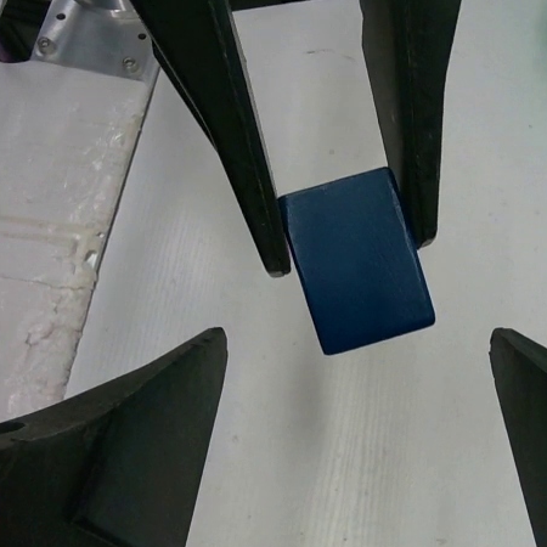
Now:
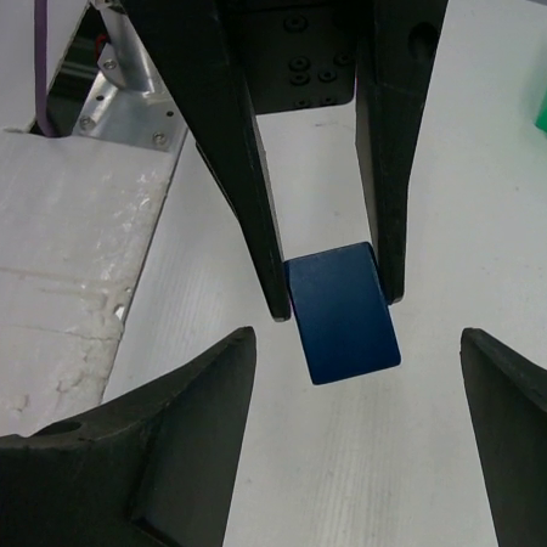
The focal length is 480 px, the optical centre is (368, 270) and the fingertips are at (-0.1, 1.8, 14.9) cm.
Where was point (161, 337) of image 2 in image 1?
[138, 286]
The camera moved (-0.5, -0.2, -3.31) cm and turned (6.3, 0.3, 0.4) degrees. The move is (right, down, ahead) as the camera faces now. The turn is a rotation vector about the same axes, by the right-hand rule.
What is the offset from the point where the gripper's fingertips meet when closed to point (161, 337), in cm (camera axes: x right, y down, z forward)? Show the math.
In image 1: (138, 286)
Lens distortion: small
With the camera's turn undone = (138, 286) rotated by (-6.3, -0.3, -0.4) degrees = (133, 341)
Shift in x = 133 − 161 = -28 px
Pixels from centre = 133 − 368 = -235 px
Depth = (focal length × move right − pixels from centre × move ahead) / shift = (480 × (-0.5) − (-235) × (-3.31)) / (-28) = (-240 − 777.85) / (-28) = -1017.85 / (-28) = 36.4 cm
Right of the camera ≈ -15.9 cm
Down from the camera ≈ 5.1 cm
From the fingertips = (right, down, depth) − fingertips = (-15.9, 5.1, 36.4) − (-0.1, 1.8, 14.9) = (-15.8, 3.3, 21.5) cm
Between the fingers? no
